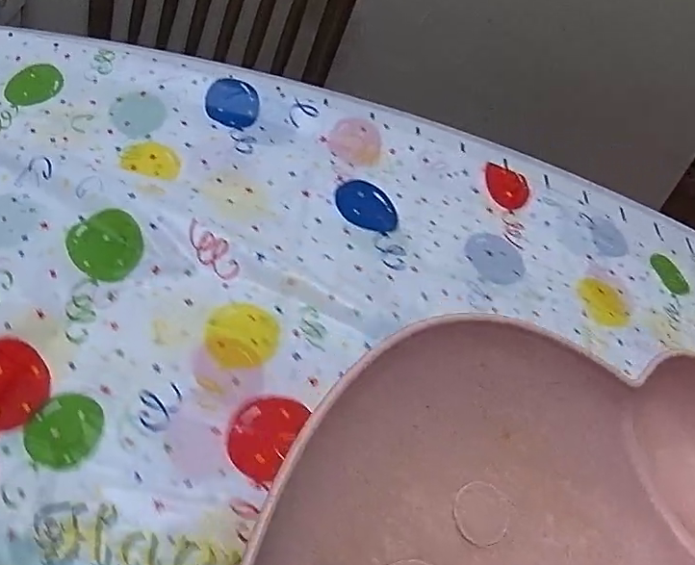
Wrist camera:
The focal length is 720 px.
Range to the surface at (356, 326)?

approximately 0.391 meters

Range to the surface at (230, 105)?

approximately 0.501 meters

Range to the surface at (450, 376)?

approximately 0.199 meters

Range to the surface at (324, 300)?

approximately 0.396 meters

